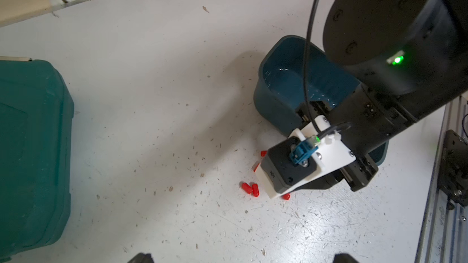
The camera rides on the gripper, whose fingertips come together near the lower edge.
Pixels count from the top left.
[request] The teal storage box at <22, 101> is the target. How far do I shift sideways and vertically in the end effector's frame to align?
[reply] It's 222 mm left and 46 mm up in the gripper's frame.
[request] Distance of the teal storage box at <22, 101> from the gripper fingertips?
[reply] That's about 262 mm.
